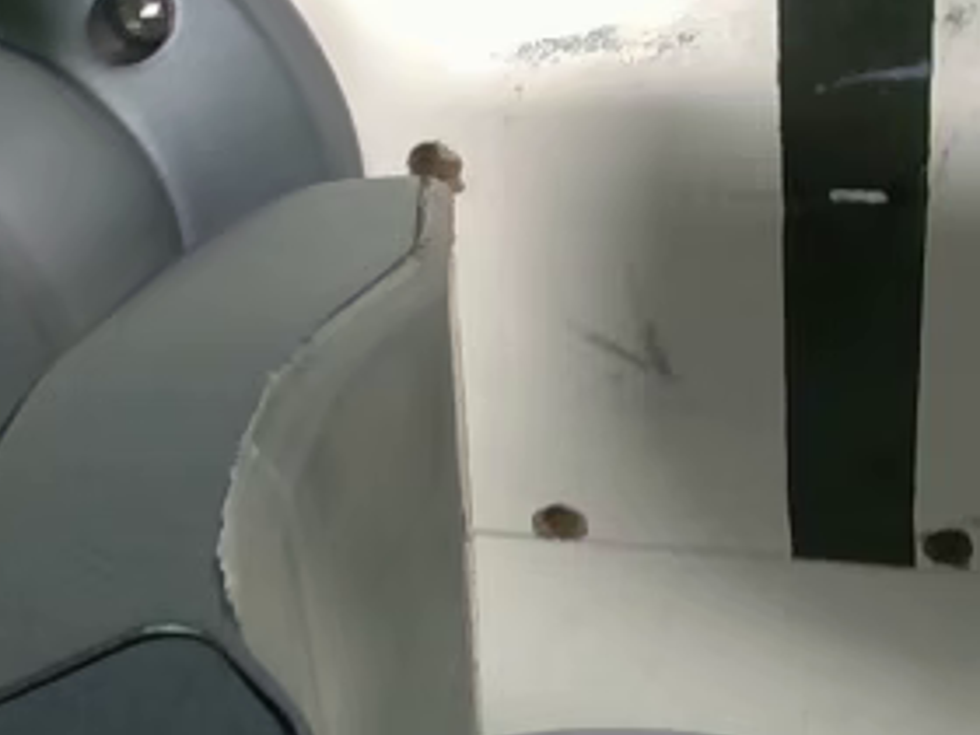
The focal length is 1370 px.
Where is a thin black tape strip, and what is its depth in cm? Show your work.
Pixel: (859, 57)
Opposite edges: (777, 53), (931, 57)
Span in pixels = √((931 - 777)² + (57 - 53)²) = 154 px
Physical span ≈ 2.0 cm
Distance from the camera = focal length · physical span / span in pixels = 1370 · 2.0 / 154 = 17.8 cm
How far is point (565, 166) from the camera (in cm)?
20.5
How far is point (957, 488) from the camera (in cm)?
21.6
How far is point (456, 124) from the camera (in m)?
0.21
